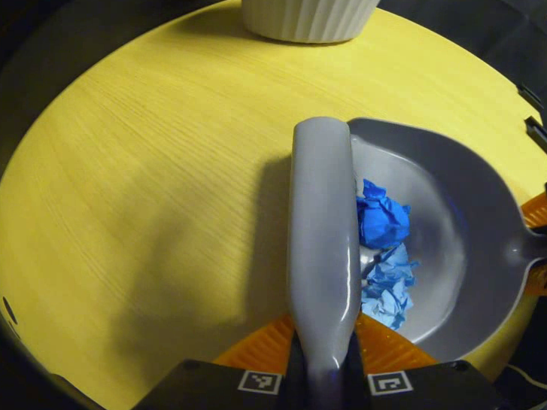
Q1. Of the spot at pixel 124,179 and the spot at pixel 263,292, which sits deeper in the scene?
A1. the spot at pixel 124,179

Q2. Find the distance between the spot at pixel 269,348 and the camera.
A2. 96 mm

Q3. how far away is the spot at pixel 524,135 from the spot at pixel 317,166
A3. 395 mm

Q4. If I'm looking through this camera, how far away is the spot at pixel 408,41?
A4. 275 mm

Q5. Looking from the camera, how much further away is the spot at pixel 232,56 than the spot at pixel 317,166?
A5. 126 mm

Q6. So how far away from us is the spot at pixel 524,135 in this picture?
A6. 209 mm

